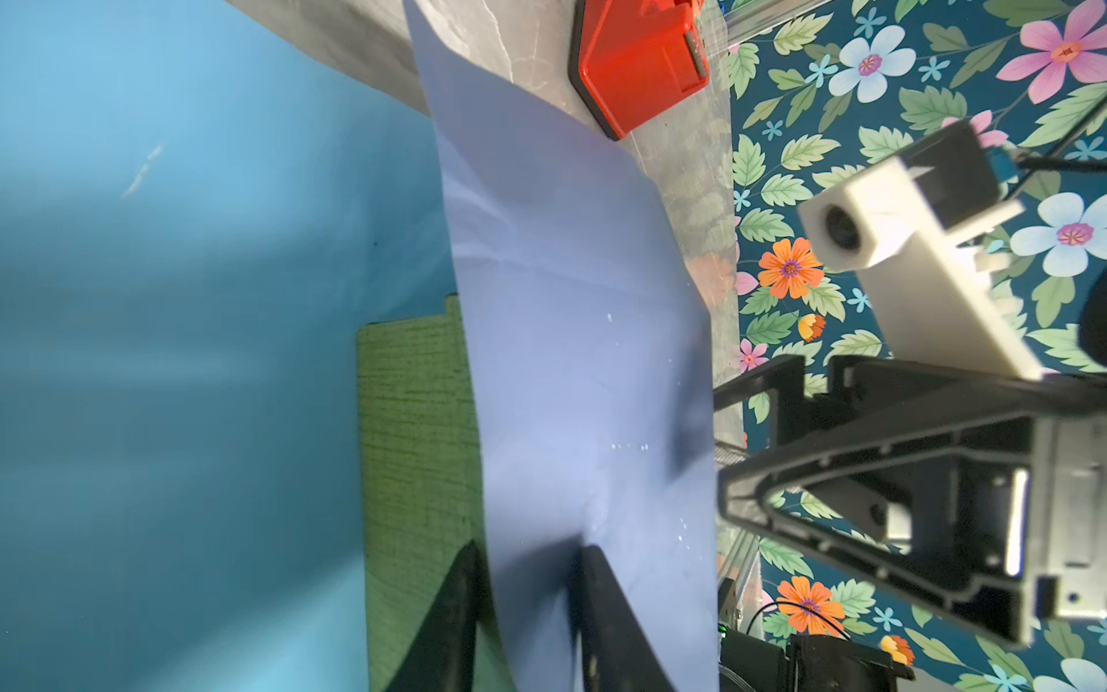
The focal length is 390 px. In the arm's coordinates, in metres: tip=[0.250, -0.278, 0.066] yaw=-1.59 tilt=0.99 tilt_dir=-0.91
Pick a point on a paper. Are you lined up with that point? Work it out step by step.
Paper: pixel (563, 465)
Where the gripper would land if lowered straight down: (530, 572)
Gap right in the picture ≈ 0.003 m
Gap up in the picture ≈ 0.025 m
Picture right, in the arm's axes = (cos(yaw), sin(yaw)) = (cos(-1.59), sin(-1.59)) = (-0.019, -1.000)
Picture up, in the arm's axes = (-sin(yaw), cos(yaw)) = (1.000, -0.019)
Move = gap right × picture right + gap up × picture up = 0.003 × (-0.019, -1.000) + 0.025 × (1.000, -0.019) = (0.025, -0.003) m
Goal = tip + move = (0.250, -0.278) + (0.025, -0.003) = (0.275, -0.281) m
Distance to move = √(0.025² + (-0.003)²) = 0.025 m
Lined up (within 0.02 m)? 0.025 ≥ 0.02, so no
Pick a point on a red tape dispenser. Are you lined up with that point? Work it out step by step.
Red tape dispenser: pixel (636, 59)
Where the gripper would land if lowered straight down: (530, 572)
Gap right in the picture ≈ 0.119 m
Gap up in the picture ≈ 0.215 m
Picture right, in the arm's axes = (cos(yaw), sin(yaw)) = (cos(-1.59), sin(-1.59)) = (-0.019, -1.000)
Picture up, in the arm's axes = (-sin(yaw), cos(yaw)) = (1.000, -0.019)
Move = gap right × picture right + gap up × picture up = 0.119 × (-0.019, -1.000) + 0.215 × (1.000, -0.019) = (0.213, -0.123) m
Goal = tip + move = (0.250, -0.278) + (0.213, -0.123) = (0.463, -0.401) m
Distance to move = √(0.213² + (-0.123)²) = 0.246 m
Lined up (within 0.02 m)? 0.246 ≥ 0.02, so no
